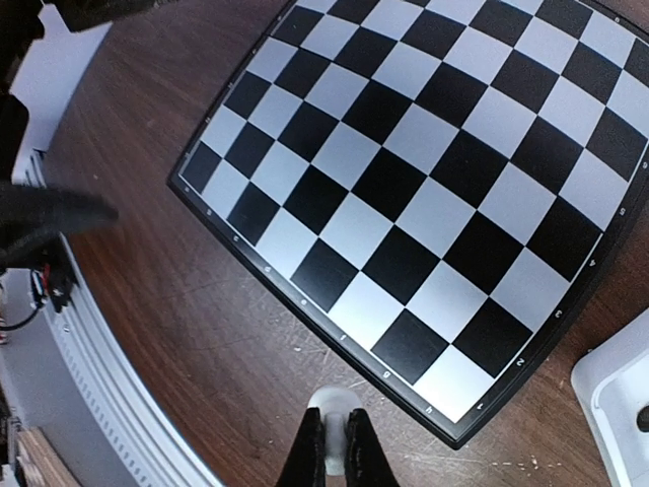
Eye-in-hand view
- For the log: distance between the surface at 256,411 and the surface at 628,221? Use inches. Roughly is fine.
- approx 10 in
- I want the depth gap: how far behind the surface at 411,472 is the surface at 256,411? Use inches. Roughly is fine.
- 2 in farther.
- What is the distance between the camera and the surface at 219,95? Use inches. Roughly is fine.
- It's about 9 in away.
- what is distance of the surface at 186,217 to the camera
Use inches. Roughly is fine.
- Maybe 10 in.
